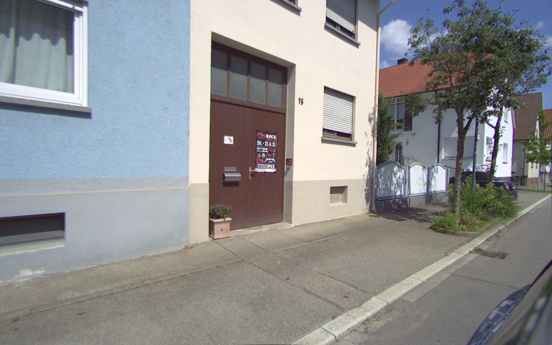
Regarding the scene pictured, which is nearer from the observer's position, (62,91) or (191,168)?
(62,91)

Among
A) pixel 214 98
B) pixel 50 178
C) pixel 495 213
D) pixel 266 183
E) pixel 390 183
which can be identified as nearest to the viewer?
pixel 50 178

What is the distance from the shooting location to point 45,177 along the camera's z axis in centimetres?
343

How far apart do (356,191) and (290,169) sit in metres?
2.68

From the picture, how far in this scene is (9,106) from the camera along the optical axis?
3.22 m

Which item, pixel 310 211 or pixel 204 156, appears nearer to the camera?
pixel 204 156

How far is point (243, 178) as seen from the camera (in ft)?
19.1

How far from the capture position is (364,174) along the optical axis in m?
8.49

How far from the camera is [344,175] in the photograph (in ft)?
25.6

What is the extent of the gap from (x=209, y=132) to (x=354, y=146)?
4.49 metres

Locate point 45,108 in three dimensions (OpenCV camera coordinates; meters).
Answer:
(-2.73, -0.70, 3.44)

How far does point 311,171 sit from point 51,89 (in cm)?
505

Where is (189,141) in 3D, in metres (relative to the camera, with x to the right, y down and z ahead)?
(-1.36, -0.45, 4.73)

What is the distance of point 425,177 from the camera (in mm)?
11503

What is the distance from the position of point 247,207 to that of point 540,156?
25047 mm

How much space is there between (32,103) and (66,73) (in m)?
0.68

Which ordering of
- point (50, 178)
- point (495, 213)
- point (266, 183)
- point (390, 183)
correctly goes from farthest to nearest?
point (390, 183) > point (495, 213) > point (266, 183) > point (50, 178)

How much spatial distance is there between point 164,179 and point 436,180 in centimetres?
1174

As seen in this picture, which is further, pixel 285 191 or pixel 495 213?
pixel 495 213

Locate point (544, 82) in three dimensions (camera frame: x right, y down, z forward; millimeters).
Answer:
(8551, -2632, 8982)

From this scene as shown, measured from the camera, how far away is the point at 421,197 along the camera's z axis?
10971 millimetres

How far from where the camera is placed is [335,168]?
7.52 meters

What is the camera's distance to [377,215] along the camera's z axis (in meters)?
8.18
